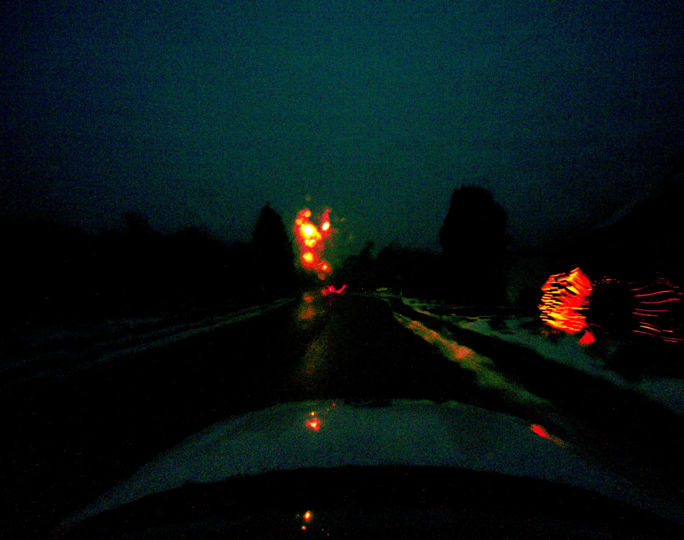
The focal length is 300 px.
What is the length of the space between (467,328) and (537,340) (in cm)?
310

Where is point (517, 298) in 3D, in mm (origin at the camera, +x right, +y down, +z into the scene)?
(9470, 1491, 15473)

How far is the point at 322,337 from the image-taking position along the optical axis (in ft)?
30.3

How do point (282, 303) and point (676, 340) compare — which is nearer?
point (676, 340)

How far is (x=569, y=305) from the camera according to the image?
348 inches

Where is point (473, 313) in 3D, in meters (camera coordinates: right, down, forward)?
(5.90, 1.94, 12.97)

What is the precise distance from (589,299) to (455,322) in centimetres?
458

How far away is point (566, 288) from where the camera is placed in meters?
8.98

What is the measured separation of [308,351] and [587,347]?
5.99 metres

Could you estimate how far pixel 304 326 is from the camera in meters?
11.7

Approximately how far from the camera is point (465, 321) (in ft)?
37.0

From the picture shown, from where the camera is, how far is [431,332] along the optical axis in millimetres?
8611

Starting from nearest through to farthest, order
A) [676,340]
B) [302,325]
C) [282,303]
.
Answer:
1. [676,340]
2. [302,325]
3. [282,303]

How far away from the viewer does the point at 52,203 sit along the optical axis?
358 inches

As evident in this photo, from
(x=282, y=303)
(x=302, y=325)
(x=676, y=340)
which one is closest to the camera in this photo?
(x=676, y=340)

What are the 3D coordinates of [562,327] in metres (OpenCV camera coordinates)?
(6.85, 1.75, 8.74)

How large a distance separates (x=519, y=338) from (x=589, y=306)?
7.37ft

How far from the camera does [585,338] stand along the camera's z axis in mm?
6232

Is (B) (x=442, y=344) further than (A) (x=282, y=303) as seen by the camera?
No

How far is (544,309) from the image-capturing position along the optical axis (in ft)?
33.2

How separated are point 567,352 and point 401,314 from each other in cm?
876

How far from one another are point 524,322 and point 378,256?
51.2 meters
